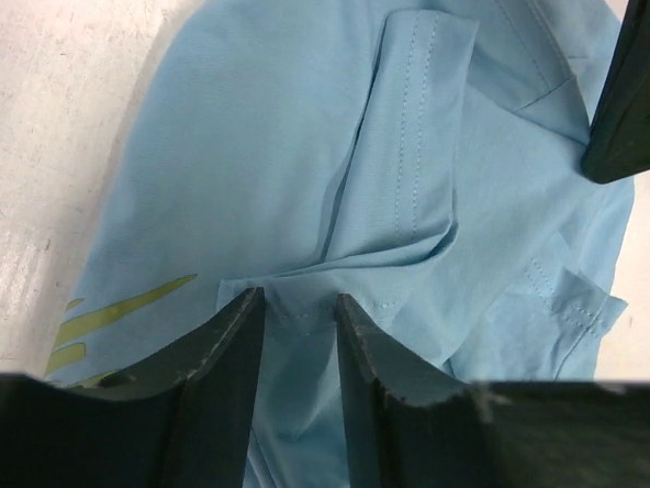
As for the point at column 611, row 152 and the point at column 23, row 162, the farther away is the point at column 611, row 152.
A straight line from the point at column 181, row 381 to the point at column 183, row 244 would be 7cm long.
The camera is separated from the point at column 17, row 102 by 12cm.
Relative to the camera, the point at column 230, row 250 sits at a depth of 14cm.
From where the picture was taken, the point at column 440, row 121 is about 17cm away.
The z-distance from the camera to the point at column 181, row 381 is 7cm.
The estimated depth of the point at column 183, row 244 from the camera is 14cm.
